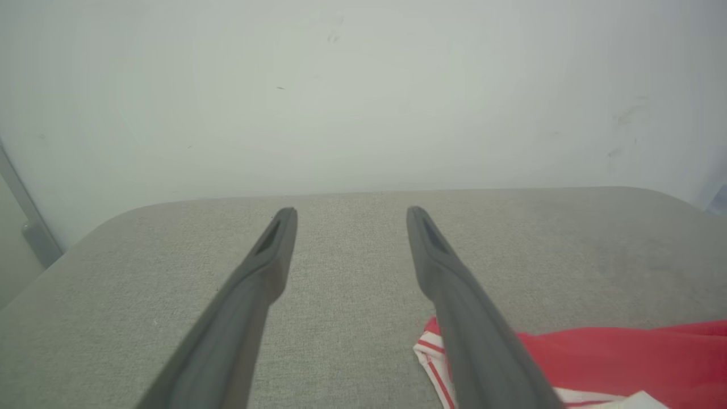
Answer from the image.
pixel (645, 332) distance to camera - 9.8 inches
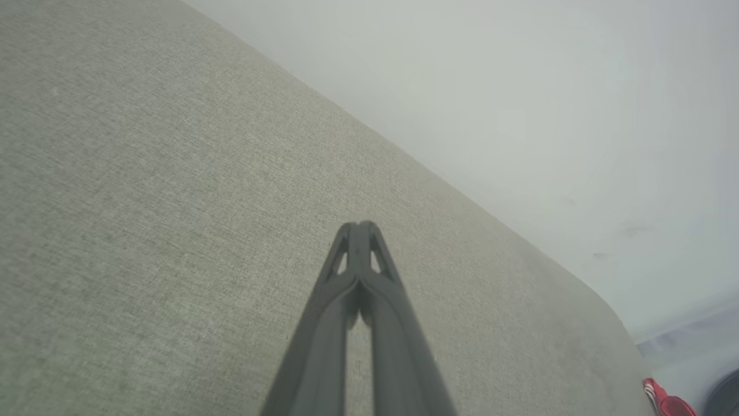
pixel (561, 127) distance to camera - 23.9 inches
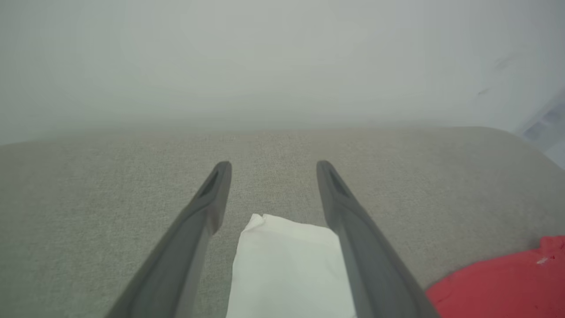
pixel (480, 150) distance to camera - 16.2 inches
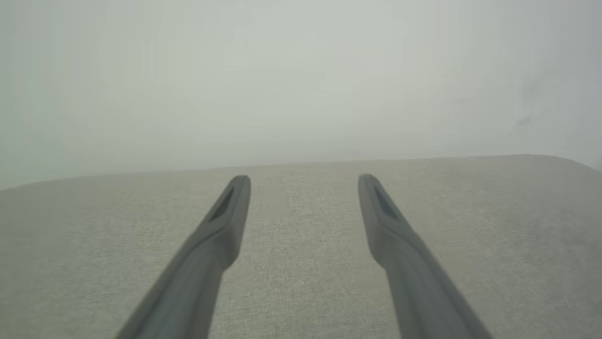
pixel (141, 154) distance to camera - 23.2 inches
